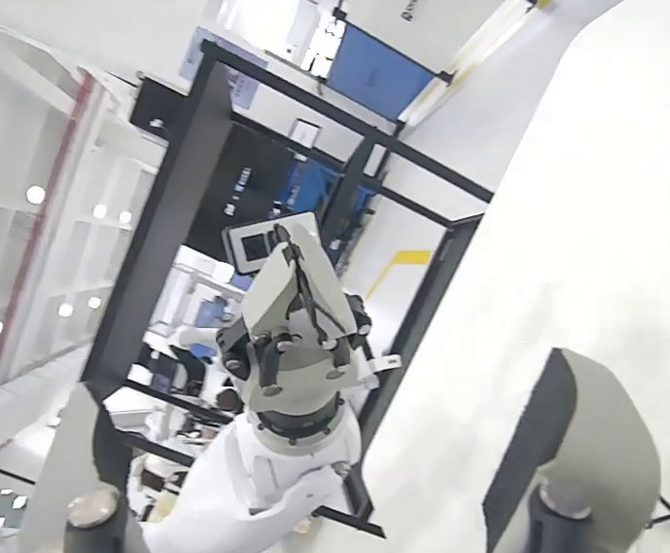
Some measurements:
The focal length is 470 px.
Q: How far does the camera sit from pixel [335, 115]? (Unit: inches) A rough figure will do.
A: Close to 32 inches.
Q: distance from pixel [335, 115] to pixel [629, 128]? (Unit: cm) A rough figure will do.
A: Roughly 52 centimeters in a straight line.
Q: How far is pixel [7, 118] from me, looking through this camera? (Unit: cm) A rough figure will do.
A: That's 297 centimeters.
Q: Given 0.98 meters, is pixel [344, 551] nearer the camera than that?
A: no
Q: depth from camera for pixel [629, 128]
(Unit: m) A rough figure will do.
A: Roughly 0.39 meters from the viewpoint.
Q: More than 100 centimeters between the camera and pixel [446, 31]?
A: yes
